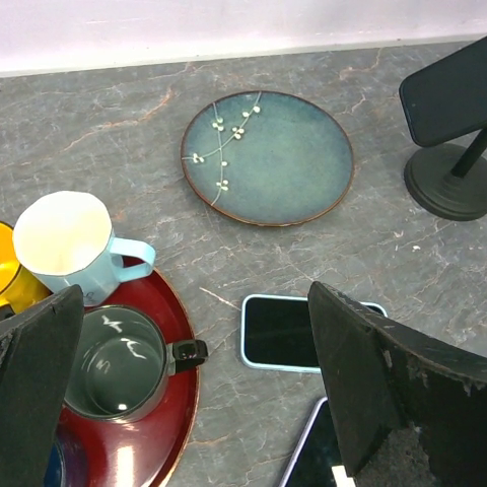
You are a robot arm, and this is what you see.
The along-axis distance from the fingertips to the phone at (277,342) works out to 98 mm.
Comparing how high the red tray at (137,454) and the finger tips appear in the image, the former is lower.
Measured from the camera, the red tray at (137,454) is 355 mm away.
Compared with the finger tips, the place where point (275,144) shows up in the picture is higher.
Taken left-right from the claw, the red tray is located 55 mm to the left.
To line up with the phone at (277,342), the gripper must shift right.
